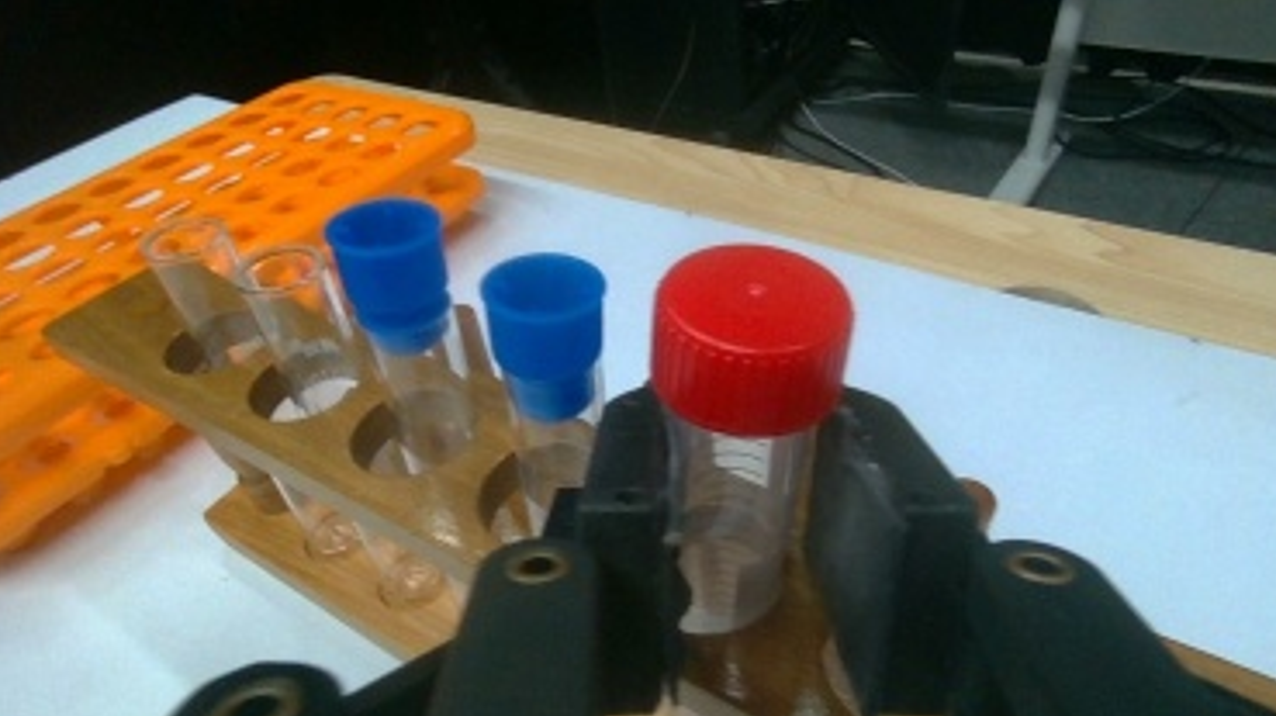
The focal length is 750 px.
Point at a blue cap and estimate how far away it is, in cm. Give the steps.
Position in the image: (382, 233)
Endpoints: (380, 199), (395, 350)
Apparent size = √((395 − 380)² + (350 − 199)²) = 152 px
Physical size ≈ 2.2 cm
Distance = focal length × physical size / apparent size = 750 × 2.2 / 152 = 10.9 cm
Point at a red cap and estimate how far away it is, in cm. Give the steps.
Position in the image: (755, 313)
Endpoints: (656, 334), (846, 347)
Apparent size = √((846 − 656)² + (347 − 334)²) = 190 px
Physical size ≈ 1.6 cm
Distance = focal length × physical size / apparent size = 750 × 1.6 / 190 = 6.3 cm
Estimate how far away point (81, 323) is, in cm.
16.9
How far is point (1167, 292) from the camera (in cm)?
30.0
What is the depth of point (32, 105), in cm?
92.9
